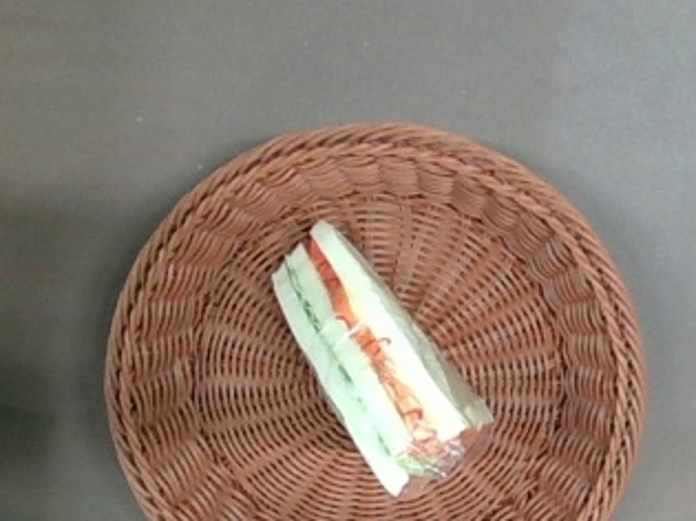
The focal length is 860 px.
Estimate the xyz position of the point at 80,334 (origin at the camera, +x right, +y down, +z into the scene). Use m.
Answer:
(-0.160, 0.046, 0.525)

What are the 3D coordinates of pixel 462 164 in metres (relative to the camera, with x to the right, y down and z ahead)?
(0.058, -0.047, 0.438)

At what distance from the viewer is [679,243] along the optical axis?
48.9 centimetres

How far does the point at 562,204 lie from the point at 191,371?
234 millimetres

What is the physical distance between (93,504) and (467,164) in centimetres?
31.7

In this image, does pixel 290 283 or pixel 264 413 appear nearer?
pixel 290 283

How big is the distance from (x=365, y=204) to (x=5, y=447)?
274 mm

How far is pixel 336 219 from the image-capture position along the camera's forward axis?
49.2cm

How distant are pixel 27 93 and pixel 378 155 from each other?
209 millimetres

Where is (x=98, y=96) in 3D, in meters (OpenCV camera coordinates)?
(-0.140, -0.091, 0.506)

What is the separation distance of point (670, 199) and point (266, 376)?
10.04 inches

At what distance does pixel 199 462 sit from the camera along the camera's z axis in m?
0.507

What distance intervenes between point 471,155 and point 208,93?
0.517ft

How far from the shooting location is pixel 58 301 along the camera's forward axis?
1.719 ft

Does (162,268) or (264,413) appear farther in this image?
(264,413)

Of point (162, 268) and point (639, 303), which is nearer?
point (162, 268)

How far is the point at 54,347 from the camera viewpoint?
1.732ft

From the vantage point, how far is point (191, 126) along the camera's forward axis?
19.82 inches

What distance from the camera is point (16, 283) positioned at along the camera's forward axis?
52.5 centimetres

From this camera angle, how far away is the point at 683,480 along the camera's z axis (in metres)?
0.507

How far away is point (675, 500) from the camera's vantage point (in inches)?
20.05
